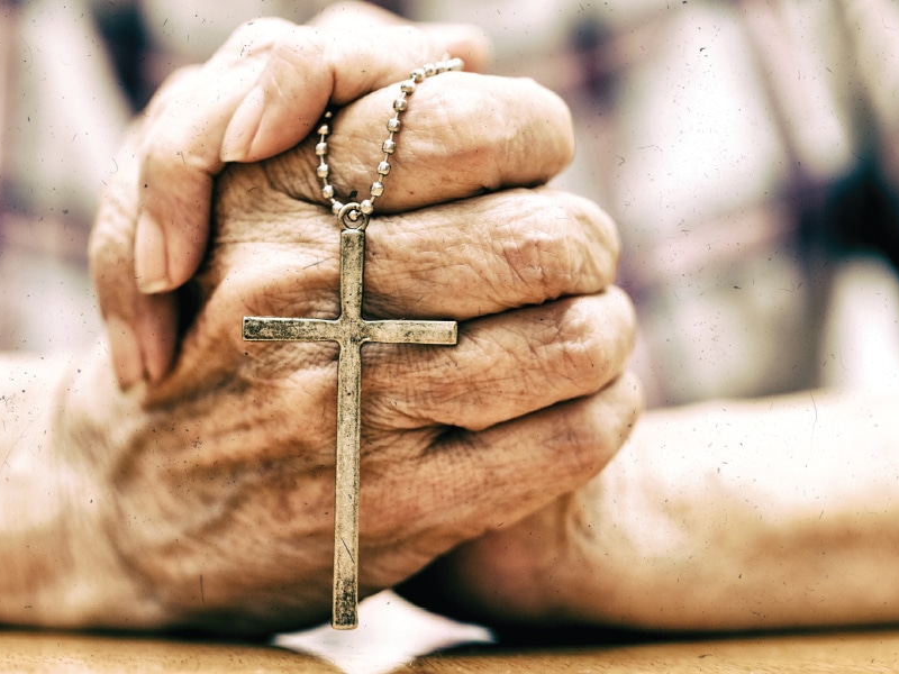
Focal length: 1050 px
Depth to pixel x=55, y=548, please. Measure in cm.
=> About 20.7 cm from the camera.
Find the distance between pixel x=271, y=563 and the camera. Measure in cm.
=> I'd say 19.3 cm.
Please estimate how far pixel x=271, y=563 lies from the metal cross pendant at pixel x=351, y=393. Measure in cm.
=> About 3.8 cm apart.
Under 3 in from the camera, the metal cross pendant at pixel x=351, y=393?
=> No.
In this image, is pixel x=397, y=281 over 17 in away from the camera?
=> No.
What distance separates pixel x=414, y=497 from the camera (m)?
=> That's 0.184 m.
